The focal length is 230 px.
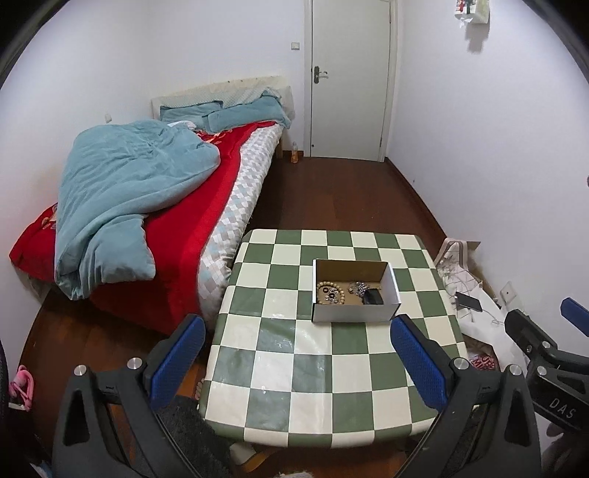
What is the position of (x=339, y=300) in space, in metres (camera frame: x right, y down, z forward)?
(0.099, 0.118, 0.506)

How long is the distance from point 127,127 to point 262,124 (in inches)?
42.99

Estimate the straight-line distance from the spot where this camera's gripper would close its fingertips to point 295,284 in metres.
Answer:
0.415

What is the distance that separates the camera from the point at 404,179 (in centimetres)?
189.6

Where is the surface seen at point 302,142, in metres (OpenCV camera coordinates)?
(0.065, -1.175, 2.288)

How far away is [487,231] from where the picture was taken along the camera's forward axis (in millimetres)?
860

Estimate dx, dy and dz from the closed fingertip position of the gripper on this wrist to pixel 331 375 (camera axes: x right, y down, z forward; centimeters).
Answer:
(6.7, 20.4, 24.6)

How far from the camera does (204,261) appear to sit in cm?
56.6

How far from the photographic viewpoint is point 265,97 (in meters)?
1.818

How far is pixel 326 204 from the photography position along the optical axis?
165.5cm

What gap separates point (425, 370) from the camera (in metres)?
0.070

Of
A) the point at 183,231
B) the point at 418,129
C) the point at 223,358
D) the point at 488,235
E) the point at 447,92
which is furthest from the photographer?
the point at 418,129

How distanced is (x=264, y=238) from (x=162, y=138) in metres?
0.910

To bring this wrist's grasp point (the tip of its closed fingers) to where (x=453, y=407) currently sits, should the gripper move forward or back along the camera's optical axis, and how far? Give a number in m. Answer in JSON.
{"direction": "back", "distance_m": 0.086}

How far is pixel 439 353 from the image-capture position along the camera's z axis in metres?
0.072

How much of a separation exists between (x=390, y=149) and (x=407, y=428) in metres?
2.562

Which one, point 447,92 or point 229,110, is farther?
point 229,110

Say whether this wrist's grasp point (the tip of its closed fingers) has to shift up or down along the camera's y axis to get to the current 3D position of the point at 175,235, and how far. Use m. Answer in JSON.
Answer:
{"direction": "up", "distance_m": 0.074}

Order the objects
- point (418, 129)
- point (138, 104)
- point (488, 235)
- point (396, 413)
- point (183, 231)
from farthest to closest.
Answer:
point (138, 104) → point (418, 129) → point (488, 235) → point (183, 231) → point (396, 413)

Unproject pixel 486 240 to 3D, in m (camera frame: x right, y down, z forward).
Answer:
(0.987, -0.046, 0.869)

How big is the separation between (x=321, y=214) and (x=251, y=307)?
3.797 feet

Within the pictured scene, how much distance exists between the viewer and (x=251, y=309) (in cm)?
48.9

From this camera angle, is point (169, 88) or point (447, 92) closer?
point (447, 92)

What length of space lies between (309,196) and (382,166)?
1.178m

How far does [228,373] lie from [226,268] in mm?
304

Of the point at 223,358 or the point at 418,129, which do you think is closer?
the point at 223,358

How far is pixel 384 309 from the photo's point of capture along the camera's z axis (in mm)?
425
